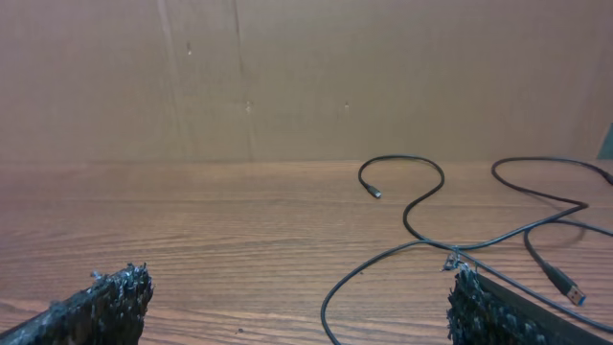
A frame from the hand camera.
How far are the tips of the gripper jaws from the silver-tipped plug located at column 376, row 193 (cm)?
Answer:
It's 42.4cm.
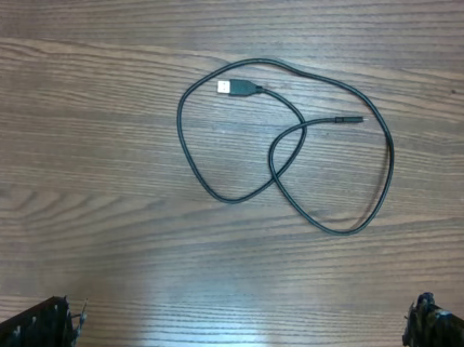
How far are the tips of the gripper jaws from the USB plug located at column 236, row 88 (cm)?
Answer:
It's 31.4cm.
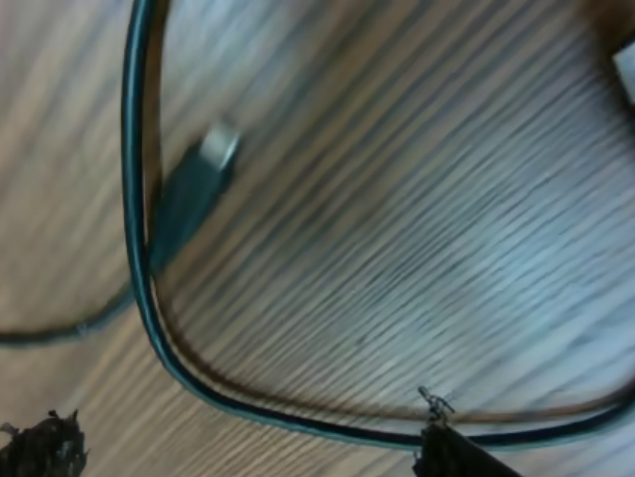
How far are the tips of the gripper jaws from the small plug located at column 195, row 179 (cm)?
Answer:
It's 6.2cm.
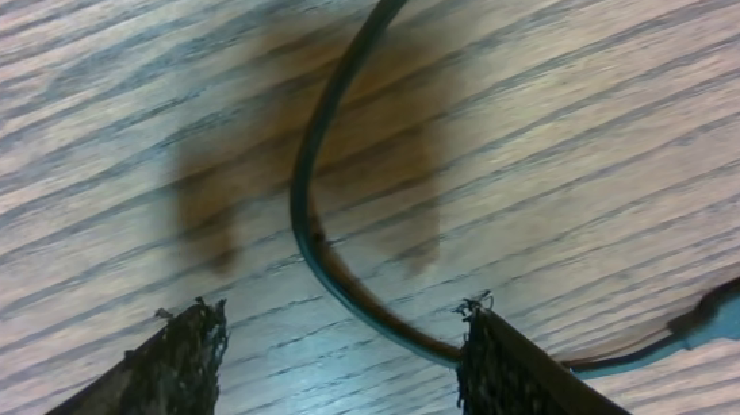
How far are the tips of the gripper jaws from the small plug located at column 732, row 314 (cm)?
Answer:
It's 10.6cm.
